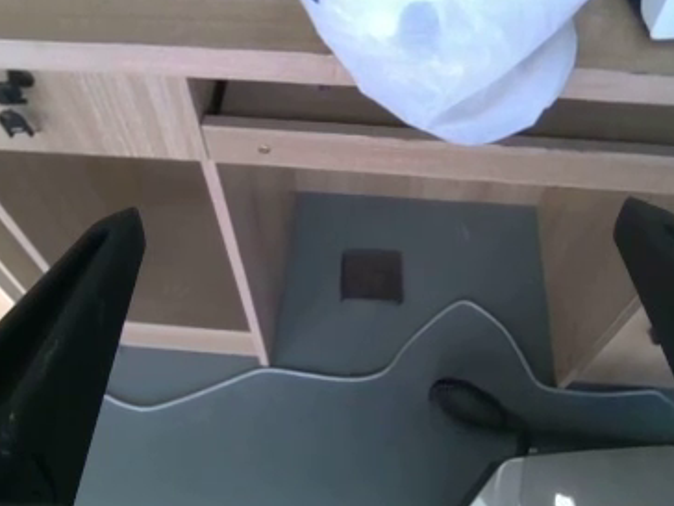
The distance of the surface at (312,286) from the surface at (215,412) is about 0.291 meters.
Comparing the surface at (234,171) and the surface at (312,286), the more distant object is the surface at (312,286).
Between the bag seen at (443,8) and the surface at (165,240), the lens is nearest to the bag seen at (443,8).
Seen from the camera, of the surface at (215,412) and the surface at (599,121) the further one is the surface at (215,412).
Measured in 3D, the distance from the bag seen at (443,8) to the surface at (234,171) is 0.375 meters.
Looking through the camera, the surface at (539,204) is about 1.238 meters away.
